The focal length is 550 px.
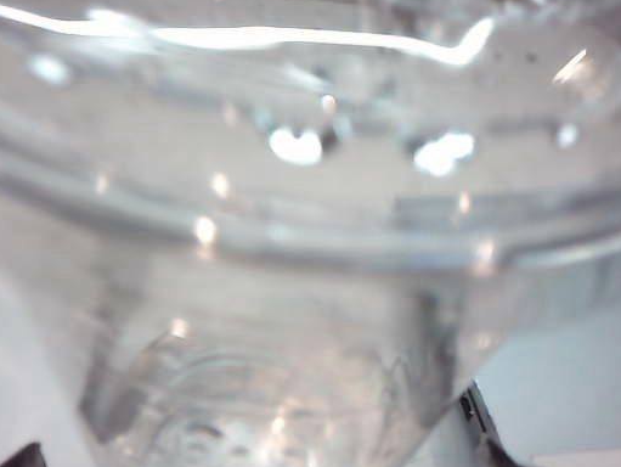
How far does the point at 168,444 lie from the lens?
0.547ft

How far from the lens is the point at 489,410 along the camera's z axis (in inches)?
6.68

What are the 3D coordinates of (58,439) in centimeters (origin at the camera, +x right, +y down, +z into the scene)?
(-7.4, 6.1, 16.4)

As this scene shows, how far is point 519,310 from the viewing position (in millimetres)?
204

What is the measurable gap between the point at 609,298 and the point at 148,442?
176mm

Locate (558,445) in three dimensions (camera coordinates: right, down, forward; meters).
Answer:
(0.074, 0.063, 0.164)

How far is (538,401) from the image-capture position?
174 mm

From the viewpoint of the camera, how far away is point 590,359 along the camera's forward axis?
191 mm

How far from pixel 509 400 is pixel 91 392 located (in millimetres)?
132

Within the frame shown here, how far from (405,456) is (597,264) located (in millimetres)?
120

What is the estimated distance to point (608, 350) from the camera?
195 millimetres

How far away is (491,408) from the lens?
17.0cm

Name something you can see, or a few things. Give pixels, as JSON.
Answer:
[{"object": "cup", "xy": [280, 314]}]

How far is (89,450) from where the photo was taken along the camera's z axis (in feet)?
0.535

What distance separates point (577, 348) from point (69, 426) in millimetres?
169
